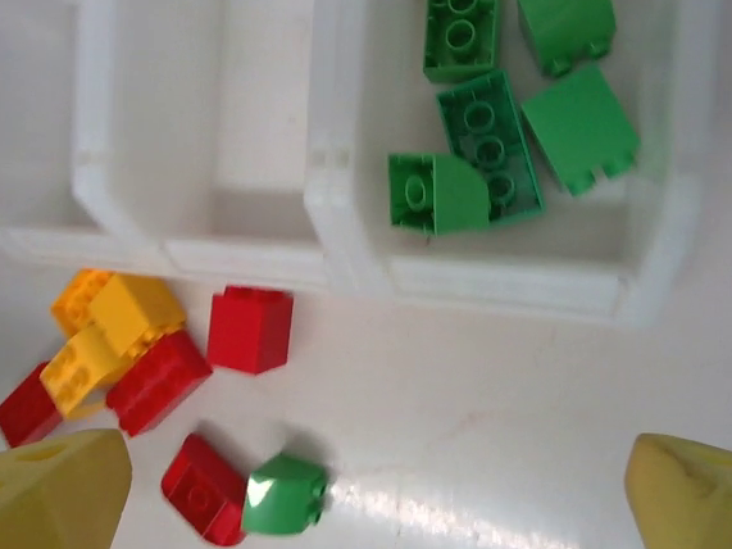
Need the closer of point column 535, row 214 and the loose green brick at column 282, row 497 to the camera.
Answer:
Point column 535, row 214.
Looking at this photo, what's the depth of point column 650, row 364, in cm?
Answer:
About 22.1cm.
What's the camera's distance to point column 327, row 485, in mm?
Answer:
About 279mm.
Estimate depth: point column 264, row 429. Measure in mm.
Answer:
About 293mm.
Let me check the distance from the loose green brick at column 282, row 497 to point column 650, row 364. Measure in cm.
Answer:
About 19.0cm.
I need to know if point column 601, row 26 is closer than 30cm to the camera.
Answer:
Yep.
